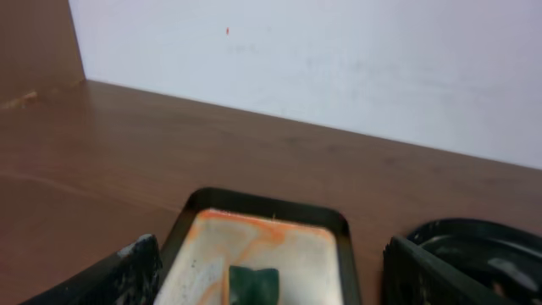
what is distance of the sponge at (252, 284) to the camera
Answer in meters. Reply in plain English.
From where the picture was taken, the sponge at (252, 284) is about 0.248 meters away.
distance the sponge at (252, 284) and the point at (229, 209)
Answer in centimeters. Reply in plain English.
The direct distance between the sponge at (252, 284) and the point at (229, 209) works out to 11.7 centimeters.
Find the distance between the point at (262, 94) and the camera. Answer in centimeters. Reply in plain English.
The z-distance from the camera to the point at (262, 94) is 60.1 centimeters.
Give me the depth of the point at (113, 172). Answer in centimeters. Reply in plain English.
The point at (113, 172) is at a depth of 38.7 centimeters.
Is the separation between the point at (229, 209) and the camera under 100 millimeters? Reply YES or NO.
NO
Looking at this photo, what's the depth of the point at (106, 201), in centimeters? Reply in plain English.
The point at (106, 201) is at a depth of 34.1 centimeters.
